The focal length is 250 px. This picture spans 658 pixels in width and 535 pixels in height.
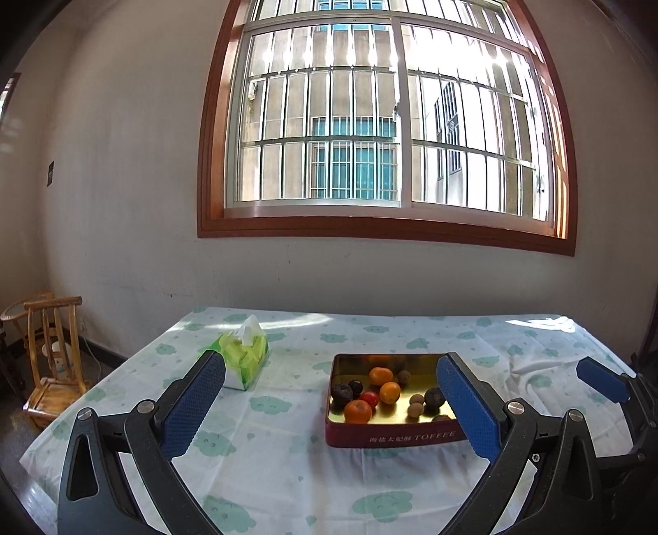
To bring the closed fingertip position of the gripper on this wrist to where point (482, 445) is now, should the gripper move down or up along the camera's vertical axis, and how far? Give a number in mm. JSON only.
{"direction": "down", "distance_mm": 23}

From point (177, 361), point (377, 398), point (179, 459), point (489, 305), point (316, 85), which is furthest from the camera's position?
point (316, 85)

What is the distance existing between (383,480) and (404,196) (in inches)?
33.20

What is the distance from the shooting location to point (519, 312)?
0.782m

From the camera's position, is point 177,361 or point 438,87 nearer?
point 177,361

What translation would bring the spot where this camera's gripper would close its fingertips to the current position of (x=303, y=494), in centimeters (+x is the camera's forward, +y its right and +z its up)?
(8.2, -3.1, -21.2)

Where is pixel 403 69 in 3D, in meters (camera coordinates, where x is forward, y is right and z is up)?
(0.711, 0.286, 0.823)

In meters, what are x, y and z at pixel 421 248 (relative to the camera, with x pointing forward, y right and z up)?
(0.784, 0.295, 0.100)

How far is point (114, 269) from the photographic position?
3.197 feet

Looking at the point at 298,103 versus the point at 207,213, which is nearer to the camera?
the point at 207,213

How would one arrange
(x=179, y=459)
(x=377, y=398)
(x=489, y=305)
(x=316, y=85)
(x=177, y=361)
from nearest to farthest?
1. (x=179, y=459)
2. (x=377, y=398)
3. (x=177, y=361)
4. (x=489, y=305)
5. (x=316, y=85)

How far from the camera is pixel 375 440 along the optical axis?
278 mm

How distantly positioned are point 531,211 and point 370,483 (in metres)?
1.254

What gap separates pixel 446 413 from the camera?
340 millimetres

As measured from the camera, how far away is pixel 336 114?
910 mm

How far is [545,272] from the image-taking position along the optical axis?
73.1 centimetres

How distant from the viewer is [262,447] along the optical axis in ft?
0.916

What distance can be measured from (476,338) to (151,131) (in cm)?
146.9

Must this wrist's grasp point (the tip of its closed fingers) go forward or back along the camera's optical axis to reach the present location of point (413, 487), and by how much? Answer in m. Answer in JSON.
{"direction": "forward", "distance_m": 0.084}

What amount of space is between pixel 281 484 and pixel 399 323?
539mm

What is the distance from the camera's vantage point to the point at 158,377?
38.9cm

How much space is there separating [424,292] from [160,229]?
1.074 metres

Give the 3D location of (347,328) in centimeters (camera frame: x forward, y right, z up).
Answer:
(65.4, 4.4, -12.8)

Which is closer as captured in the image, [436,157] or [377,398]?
[377,398]

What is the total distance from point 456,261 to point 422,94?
74.6 centimetres

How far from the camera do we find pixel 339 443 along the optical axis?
0.282 meters

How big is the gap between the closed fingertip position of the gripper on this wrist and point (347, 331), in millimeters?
523
